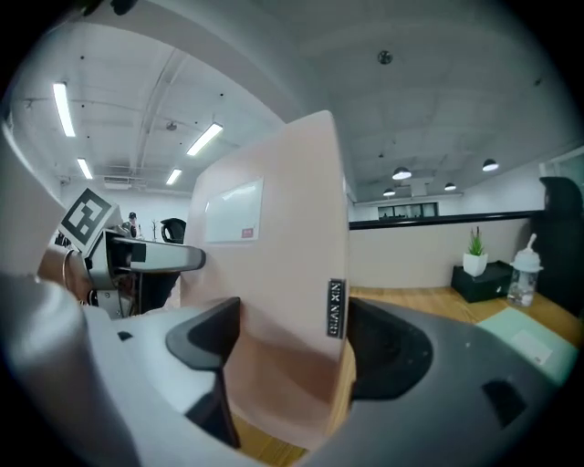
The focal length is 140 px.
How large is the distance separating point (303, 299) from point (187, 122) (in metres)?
4.086

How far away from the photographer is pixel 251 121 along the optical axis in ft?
8.384

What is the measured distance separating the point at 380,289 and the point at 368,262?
0.119 m

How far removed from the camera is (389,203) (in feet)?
16.757

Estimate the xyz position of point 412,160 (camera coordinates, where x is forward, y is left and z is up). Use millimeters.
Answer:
(3490, -4136, 2474)

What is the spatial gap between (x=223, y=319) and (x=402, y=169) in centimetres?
452.7

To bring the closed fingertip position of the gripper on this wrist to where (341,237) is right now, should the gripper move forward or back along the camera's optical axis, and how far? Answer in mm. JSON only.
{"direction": "back", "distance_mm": 37}

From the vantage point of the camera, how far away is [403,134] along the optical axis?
2.608 m

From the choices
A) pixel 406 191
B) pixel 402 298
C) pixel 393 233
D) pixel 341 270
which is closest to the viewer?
pixel 341 270

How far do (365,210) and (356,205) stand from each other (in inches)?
17.67

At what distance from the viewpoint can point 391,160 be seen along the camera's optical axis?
146.70 inches

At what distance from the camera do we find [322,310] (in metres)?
0.067

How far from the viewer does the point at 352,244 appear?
1.693 ft

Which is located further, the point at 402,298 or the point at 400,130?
the point at 400,130

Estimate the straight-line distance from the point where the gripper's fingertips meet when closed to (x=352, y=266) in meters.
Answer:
0.489

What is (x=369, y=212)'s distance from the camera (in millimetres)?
5503

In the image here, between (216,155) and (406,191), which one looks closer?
(216,155)

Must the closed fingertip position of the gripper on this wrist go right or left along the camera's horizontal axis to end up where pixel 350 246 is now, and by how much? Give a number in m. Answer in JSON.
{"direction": "right", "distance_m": 0.240}

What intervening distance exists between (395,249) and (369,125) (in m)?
3.708

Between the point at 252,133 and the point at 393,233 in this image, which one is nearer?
the point at 393,233

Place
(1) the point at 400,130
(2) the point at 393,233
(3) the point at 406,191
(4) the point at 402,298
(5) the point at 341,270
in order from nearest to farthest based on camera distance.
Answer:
(5) the point at 341,270 < (4) the point at 402,298 < (2) the point at 393,233 < (1) the point at 400,130 < (3) the point at 406,191

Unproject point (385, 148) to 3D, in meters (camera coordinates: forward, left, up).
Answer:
(3.248, -2.766, 2.494)

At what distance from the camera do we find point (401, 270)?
0.425 metres

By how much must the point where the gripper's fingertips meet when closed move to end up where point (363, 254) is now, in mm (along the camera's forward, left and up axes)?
(389, -283, -33)

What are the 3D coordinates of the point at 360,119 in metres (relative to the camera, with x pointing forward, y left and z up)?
(2.428, -1.569, 2.596)

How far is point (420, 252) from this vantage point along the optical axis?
39.0 cm

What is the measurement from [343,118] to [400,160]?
280.8 centimetres
